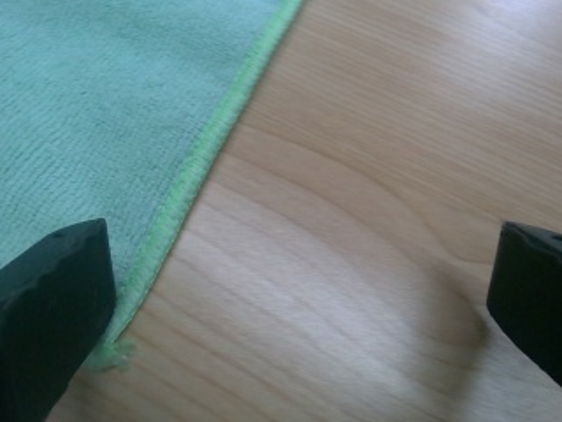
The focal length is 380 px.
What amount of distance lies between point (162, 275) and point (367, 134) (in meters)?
0.08

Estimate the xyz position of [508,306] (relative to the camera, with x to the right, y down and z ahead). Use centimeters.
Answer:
(4.7, 2.0, 8.0)

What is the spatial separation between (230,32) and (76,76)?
2.23 inches

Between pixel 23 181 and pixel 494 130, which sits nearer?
pixel 23 181

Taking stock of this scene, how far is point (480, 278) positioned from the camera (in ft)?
0.35

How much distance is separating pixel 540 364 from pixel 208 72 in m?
0.12

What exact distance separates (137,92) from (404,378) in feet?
0.38

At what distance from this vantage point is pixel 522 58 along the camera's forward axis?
0.14 meters

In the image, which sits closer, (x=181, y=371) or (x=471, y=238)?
(x=181, y=371)

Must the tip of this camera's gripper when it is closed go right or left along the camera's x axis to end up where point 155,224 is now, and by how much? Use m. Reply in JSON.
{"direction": "left", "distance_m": 0.039}

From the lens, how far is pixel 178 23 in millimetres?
140

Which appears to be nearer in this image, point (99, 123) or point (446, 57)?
point (99, 123)

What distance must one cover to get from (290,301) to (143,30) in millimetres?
111

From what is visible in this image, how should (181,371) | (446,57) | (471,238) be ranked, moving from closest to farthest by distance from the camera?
1. (181,371)
2. (471,238)
3. (446,57)

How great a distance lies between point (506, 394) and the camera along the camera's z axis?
9.3 cm

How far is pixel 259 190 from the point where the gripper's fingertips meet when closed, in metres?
0.02

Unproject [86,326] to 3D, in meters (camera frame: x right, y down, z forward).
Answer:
(-0.037, 0.022, 0.072)

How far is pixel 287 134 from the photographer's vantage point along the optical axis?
0.12 metres

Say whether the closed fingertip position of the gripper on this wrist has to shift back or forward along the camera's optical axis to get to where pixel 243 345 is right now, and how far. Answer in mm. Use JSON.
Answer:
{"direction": "back", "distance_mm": 20}

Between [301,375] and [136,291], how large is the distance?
46 millimetres

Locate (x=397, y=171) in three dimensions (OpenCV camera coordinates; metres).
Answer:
(0.036, -0.012, 0.119)

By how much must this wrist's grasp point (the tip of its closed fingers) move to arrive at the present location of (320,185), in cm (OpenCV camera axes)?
(0.7, -1.4, 0.2)

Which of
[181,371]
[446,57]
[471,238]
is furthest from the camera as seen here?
[446,57]

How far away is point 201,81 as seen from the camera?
12.9cm

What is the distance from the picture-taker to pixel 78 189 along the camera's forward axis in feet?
0.35

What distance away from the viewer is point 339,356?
94 millimetres

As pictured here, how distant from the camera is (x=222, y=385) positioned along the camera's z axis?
89 millimetres
